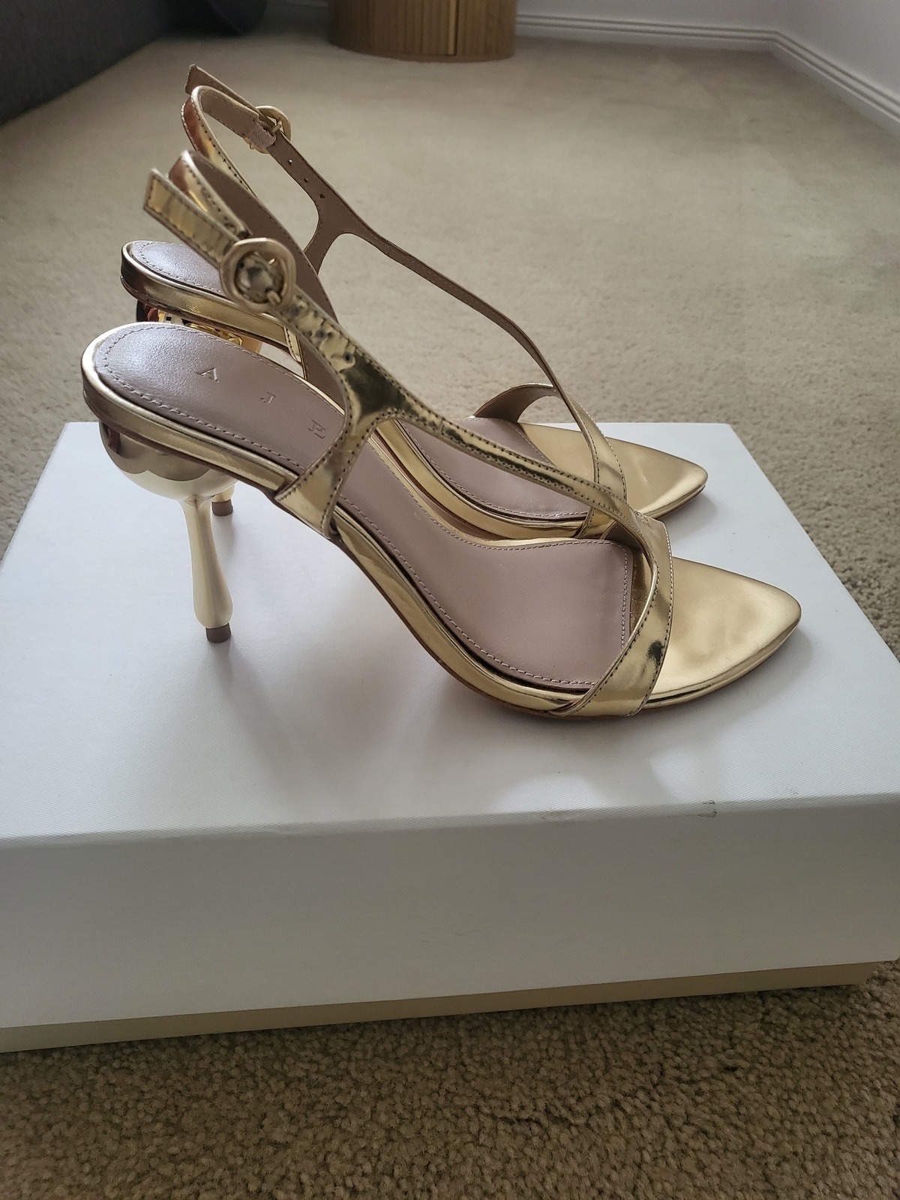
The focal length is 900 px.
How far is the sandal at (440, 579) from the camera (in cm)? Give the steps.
Endpoints: (151, 175), (788, 638)
Physical size: about 23.3 cm
Apparent size = sqrt((788 - 151)^2 + (638 - 175)^2) = 787 px
Depth = focal length * physical size / apparent size = 900 * 23.3 / 787 = 26.6 cm
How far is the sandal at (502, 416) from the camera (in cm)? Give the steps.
Endpoints: (189, 66), (698, 494)
Physical size: about 25.3 cm
Apparent size = sqrt((698 - 189)^2 + (494 - 66)^2) = 665 px
Depth = focal length * physical size / apparent size = 900 * 25.3 / 665 = 34.2 cm
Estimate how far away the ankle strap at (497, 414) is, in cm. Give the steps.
Endpoints: (188, 75), (602, 534)
Physical size: about 23.3 cm
Apparent size = sqrt((602 - 188)^2 + (534 - 75)^2) = 618 px
Depth = focal length * physical size / apparent size = 900 * 23.3 / 618 = 33.9 cm
